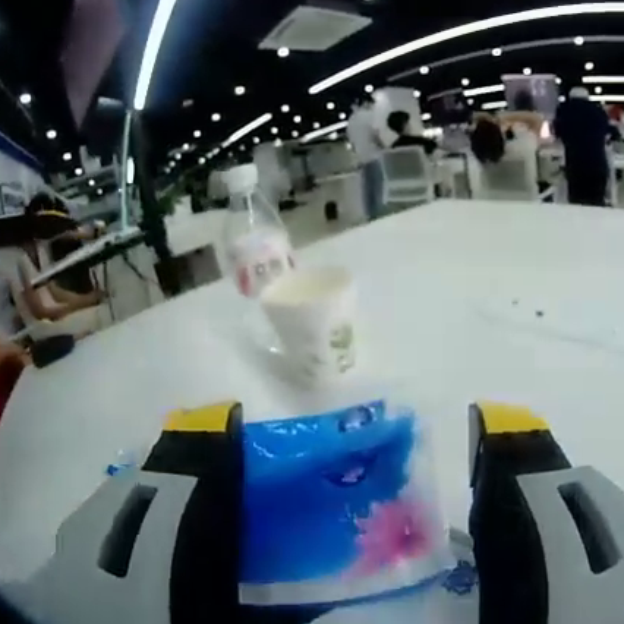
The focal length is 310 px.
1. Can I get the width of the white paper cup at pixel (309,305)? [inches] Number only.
2.3
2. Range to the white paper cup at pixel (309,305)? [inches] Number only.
7.7
